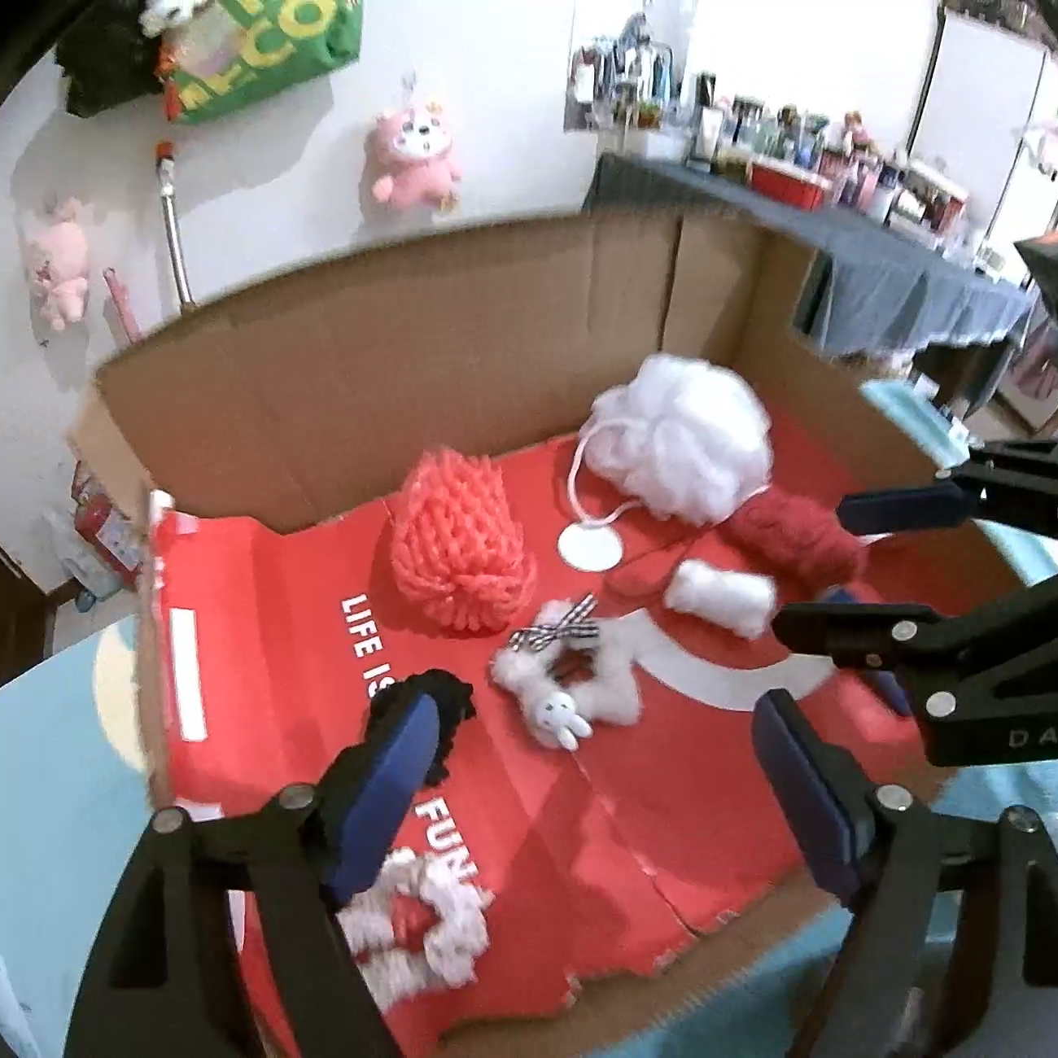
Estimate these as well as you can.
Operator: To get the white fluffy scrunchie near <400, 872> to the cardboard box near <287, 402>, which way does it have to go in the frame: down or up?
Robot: Up
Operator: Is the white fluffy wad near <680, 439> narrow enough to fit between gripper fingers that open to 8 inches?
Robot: Yes
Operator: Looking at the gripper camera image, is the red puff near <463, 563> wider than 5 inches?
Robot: No
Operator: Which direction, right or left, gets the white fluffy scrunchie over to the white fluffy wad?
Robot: Right
